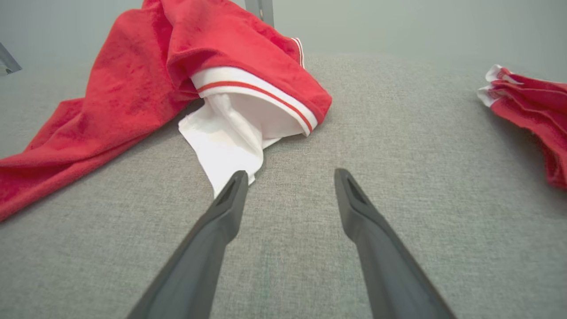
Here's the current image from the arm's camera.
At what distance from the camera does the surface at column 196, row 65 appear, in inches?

7 inches.

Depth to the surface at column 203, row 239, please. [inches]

3 inches.

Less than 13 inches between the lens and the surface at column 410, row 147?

Yes.

